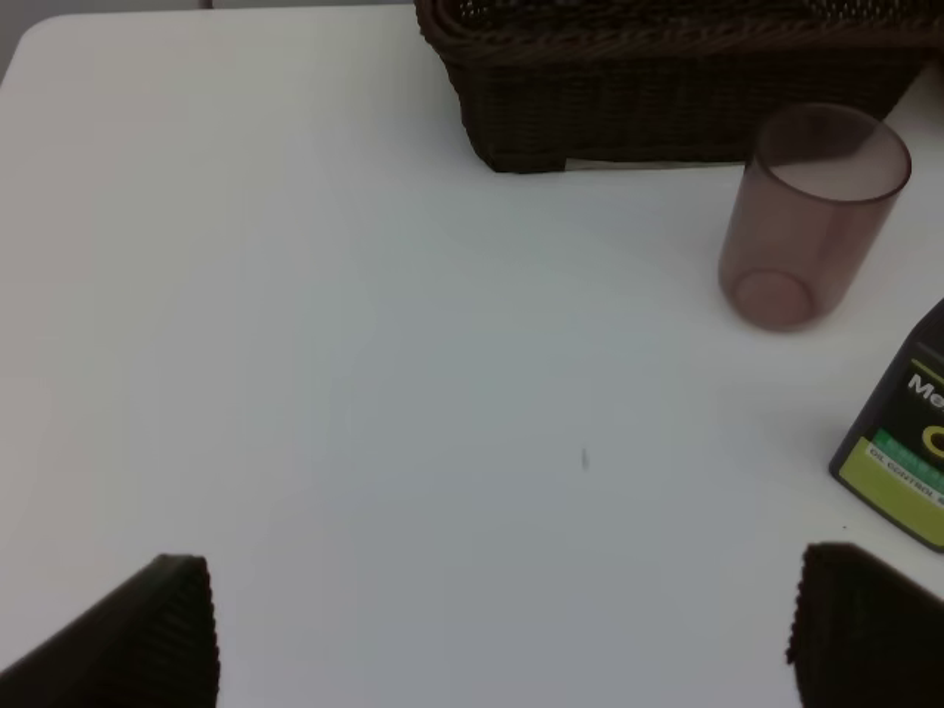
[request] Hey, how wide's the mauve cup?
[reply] 6.8 cm
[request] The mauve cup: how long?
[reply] 11.6 cm
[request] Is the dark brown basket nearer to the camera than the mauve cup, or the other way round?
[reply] the mauve cup
